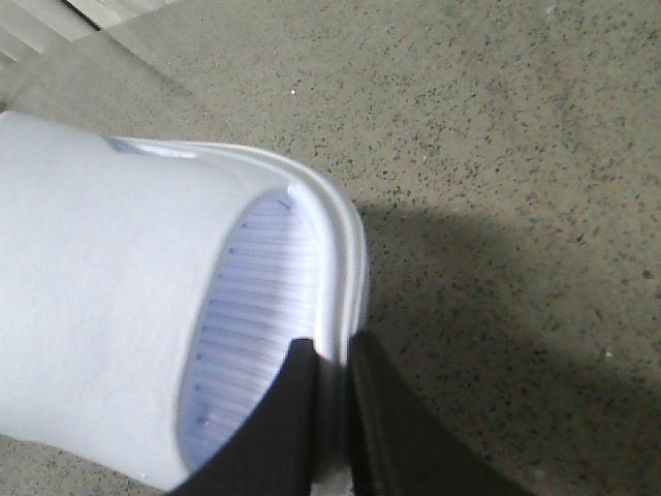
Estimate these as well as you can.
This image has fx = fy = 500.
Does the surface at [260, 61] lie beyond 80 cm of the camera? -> nope
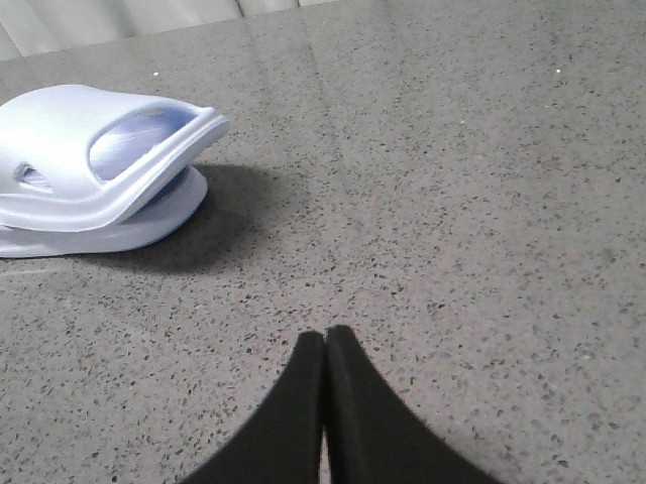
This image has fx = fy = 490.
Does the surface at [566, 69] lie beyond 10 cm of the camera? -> yep
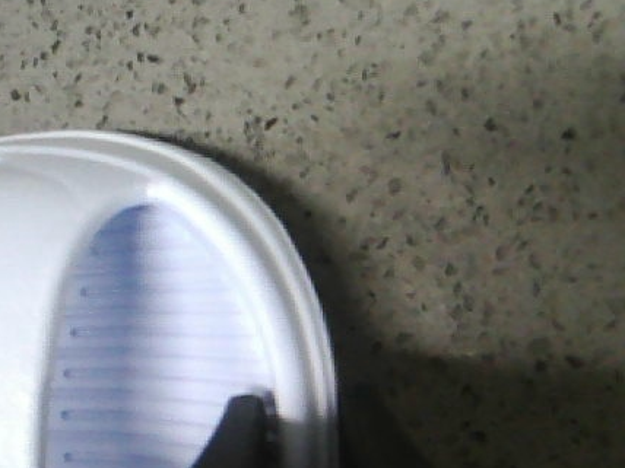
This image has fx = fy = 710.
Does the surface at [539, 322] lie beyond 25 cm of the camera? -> nope
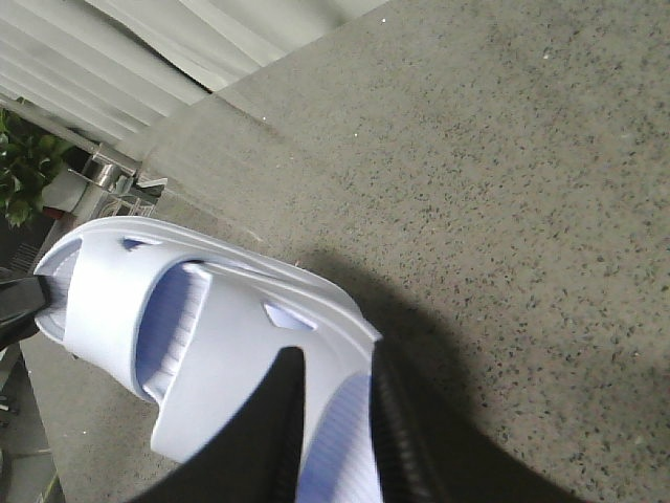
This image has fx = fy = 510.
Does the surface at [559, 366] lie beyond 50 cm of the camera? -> nope
